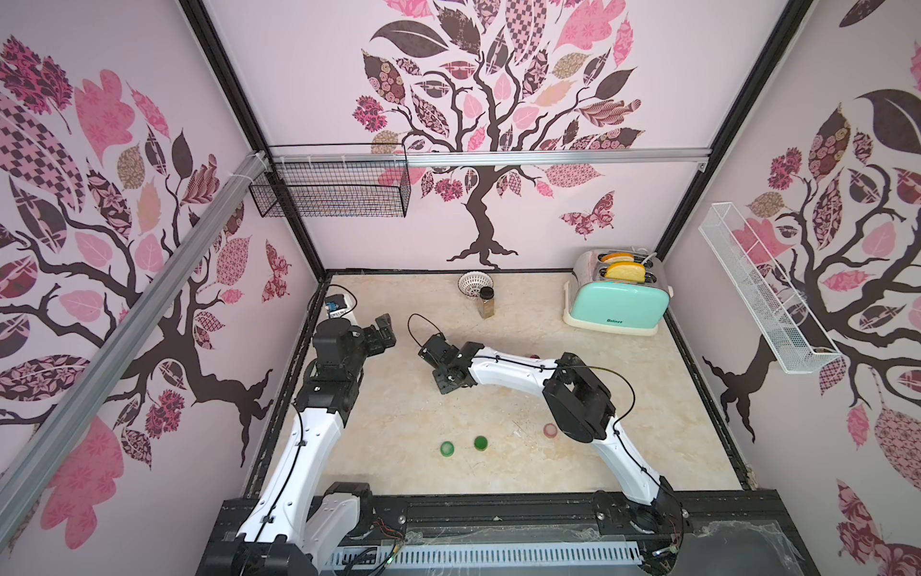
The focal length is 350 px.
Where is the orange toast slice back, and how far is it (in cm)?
(613, 257), 98.8 cm
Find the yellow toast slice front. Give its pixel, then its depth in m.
(631, 271), 0.953 m
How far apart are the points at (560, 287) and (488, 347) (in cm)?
55.9
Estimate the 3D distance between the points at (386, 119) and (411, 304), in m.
0.544
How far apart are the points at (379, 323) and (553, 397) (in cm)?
37.7
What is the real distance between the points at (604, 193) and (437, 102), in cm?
54.7
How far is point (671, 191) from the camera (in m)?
1.049
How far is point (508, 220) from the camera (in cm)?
113.6
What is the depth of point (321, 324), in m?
0.600
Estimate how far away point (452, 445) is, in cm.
85.3
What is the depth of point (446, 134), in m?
0.913
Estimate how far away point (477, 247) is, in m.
1.203
